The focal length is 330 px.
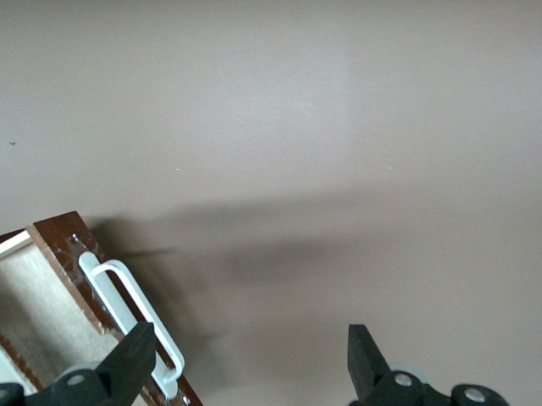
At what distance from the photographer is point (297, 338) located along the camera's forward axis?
1.901 ft

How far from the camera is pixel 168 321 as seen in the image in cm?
57.7

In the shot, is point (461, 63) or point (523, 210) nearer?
point (461, 63)

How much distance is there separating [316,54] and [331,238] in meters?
0.284

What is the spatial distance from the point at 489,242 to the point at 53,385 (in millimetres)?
606

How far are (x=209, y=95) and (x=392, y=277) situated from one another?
1.369ft

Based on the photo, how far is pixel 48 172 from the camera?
523 mm

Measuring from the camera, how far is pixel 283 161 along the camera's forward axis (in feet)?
1.681

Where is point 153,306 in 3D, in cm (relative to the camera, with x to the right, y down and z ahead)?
(-20.9, 17.2, 57.0)

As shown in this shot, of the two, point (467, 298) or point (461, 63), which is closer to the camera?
point (461, 63)

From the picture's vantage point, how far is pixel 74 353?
1.426 feet

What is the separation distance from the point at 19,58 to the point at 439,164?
653mm

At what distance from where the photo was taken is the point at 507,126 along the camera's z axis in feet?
1.625

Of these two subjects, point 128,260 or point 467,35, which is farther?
point 128,260

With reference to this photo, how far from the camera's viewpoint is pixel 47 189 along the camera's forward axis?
52.8 centimetres

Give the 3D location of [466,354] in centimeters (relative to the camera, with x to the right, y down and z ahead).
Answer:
(34.4, 26.3, 58.1)

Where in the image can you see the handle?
(131, 315)

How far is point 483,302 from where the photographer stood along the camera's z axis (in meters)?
0.559
